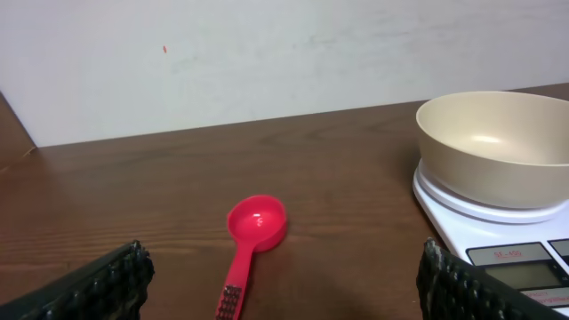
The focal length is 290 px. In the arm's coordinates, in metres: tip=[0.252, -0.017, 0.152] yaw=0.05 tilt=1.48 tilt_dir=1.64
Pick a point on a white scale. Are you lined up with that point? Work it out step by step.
White scale: pixel (508, 240)
Where the gripper would land, going straight down: below the picture
Offset right in the picture ≈ 0.183 m
Offset up in the picture ≈ 0.120 m
Picture right, in the arm's axes = (cos(yaw), sin(yaw)) = (cos(0.05), sin(0.05)) = (0.999, 0.050)
Picture up, in the arm's axes = (-sin(yaw), cos(yaw)) = (-0.050, 0.999)
Move = offset right · picture right + offset up · picture up = 0.183 · (0.999, 0.050) + 0.120 · (-0.050, 0.999) = (0.177, 0.129) m
Target = tip + move = (0.252, -0.017) + (0.177, 0.129) = (0.429, 0.112) m
Length of the move = √(0.177² + 0.129²) = 0.219 m
Lined up (within 0.02 m)? 0.219 ≥ 0.02, so no
